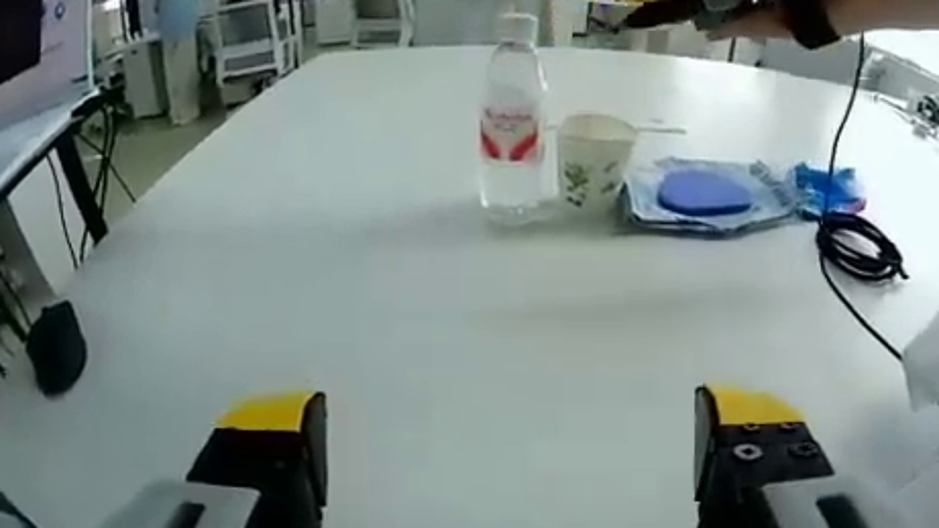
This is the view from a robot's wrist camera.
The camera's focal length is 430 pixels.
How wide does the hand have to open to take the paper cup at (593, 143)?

The span of the paper cup at (593, 143) from edge to edge is 5.8cm.

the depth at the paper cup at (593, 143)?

From the viewpoint of this photo, the paper cup at (593, 143) is 34.5cm away.

